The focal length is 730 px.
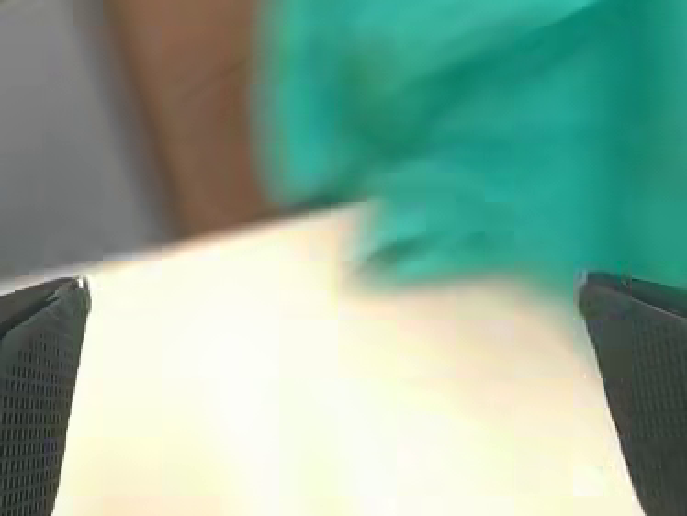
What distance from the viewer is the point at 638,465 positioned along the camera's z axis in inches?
3.69

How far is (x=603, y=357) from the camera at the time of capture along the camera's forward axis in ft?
0.33

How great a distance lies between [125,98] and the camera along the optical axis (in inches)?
30.84

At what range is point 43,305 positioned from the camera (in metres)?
0.09

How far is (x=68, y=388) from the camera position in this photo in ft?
0.30

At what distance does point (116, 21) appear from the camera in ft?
2.55

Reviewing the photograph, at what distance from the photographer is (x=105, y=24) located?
2.497 feet
